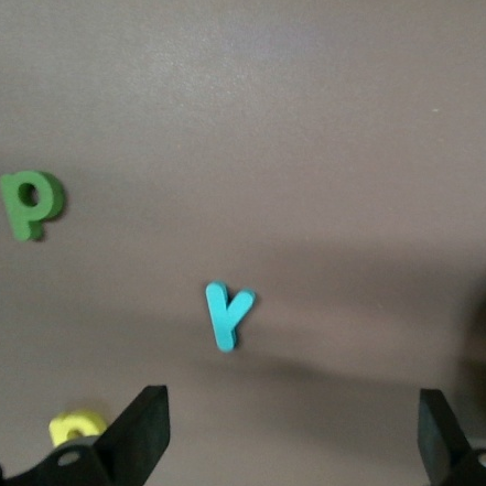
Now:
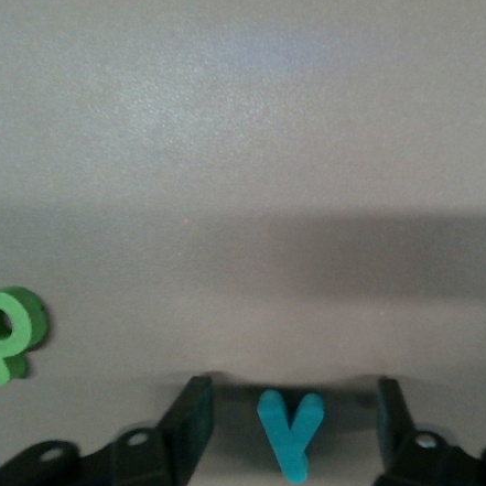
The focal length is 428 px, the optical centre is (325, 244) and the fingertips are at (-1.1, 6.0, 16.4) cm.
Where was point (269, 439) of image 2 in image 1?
[210, 311]
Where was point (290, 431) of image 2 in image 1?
[226, 310]
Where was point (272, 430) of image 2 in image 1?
[213, 306]
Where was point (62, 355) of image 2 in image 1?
[69, 228]
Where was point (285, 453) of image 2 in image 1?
[220, 327]
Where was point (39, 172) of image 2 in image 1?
[77, 91]
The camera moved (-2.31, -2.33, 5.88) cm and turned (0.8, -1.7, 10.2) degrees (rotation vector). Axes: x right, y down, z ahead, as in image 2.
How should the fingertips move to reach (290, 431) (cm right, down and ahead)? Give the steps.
In image 1: (226, 310)
Lens distortion: small
Without the rotation = (226, 310) rotated by (-0.8, 1.7, -10.2) degrees = (253, 331)
Disparity in y = 331 - 431 = -100 px
Pixels from centre = 331 - 244 = 87 px
Depth = (focal length * move down - pixels from centre * move ahead) / disparity = (428 * (-2.33) - 87 * 5.88) / (-100) = (-997.24 - 511.56) / (-100) = -1508.8 / (-100) = 15.1 cm
Right of the camera = (x - centre x) * depth / focal length = (290 - 325) * 15.1 / 428 = -1.2 cm
Down from the camera = (y - centre y) * depth / focal length = (431 - 244) * 15.1 / 428 = 6.6 cm
From the fingertips = (right, down, depth) - fingertips = (-1.2, 6.6, 15.1) - (-1.1, 6.0, 16.4) = (-0.1, 0.6, -1.3) cm
Would closing now pinch that exact spot? yes
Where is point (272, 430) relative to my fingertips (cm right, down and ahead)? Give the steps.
In image 1: (213, 306)
Lens distortion: small
Without the rotation = (213, 306) rotated by (-0.8, 1.7, -10.2) degrees = (239, 329)
Disparity in y = 329 - 430 = -101 px
Pixels from centre = 329 - 244 = 85 px
Depth = (focal length * move down - pixels from centre * move ahead) / disparity = (428 * (-2.33) - 85 * 5.88) / (-101) = (-997.24 - 499.8) / (-101) = -1497.04 / (-101) = 14.8 cm
Right of the camera = (x - centre x) * depth / focal length = (272 - 325) * 14.8 / 428 = -1.8 cm
Down from the camera = (y - centre y) * depth / focal length = (430 - 244) * 14.8 / 428 = 6.4 cm
From the fingertips = (right, down, depth) - fingertips = (-1.8, 6.4, 14.8) - (-1.1, 6.0, 16.4) = (-0.7, 0.4, -1.6) cm
Would closing now pinch that exact spot? yes
